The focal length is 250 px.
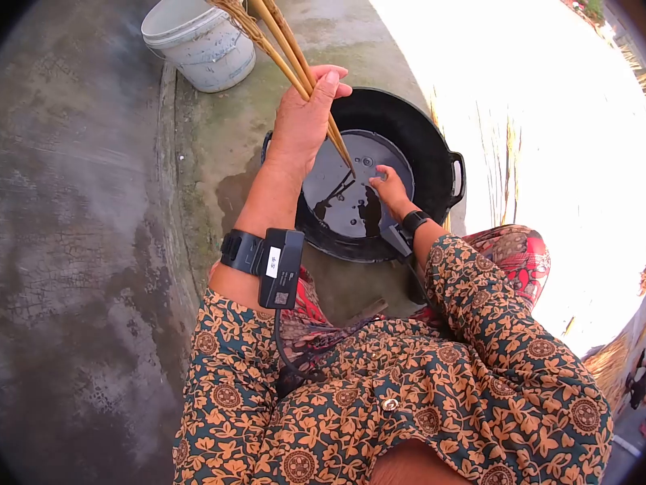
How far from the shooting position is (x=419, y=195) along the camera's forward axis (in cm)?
65.4

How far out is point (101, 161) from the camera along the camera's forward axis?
1.352ft

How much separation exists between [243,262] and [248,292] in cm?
2.9

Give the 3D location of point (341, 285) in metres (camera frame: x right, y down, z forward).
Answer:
(0.054, 0.127, 0.725)

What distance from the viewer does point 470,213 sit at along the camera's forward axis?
2.355 ft

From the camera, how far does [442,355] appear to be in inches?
8.70

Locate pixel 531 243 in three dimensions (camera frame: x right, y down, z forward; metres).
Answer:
(0.299, -0.002, 0.264)

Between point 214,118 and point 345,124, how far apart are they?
0.45m

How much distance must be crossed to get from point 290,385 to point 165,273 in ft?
1.83

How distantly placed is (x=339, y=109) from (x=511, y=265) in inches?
23.84

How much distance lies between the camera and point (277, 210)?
230 mm

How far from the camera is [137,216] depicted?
1.813 ft

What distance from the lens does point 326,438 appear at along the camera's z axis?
6.26 inches

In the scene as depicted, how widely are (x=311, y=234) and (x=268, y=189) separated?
14.72 inches

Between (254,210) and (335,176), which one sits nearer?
(254,210)

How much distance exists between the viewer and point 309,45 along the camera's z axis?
0.71 m

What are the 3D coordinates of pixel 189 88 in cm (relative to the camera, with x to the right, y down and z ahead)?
(-50.2, -59.5, 71.5)

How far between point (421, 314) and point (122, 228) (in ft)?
2.32

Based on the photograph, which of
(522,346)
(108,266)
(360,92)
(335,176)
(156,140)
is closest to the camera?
(522,346)

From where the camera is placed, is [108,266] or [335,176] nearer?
[108,266]

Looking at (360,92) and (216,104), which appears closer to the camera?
(360,92)

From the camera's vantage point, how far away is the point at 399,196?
0.46m

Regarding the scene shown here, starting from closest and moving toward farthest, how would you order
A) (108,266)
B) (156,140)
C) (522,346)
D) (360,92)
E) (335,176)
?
(522,346) → (108,266) → (360,92) → (156,140) → (335,176)
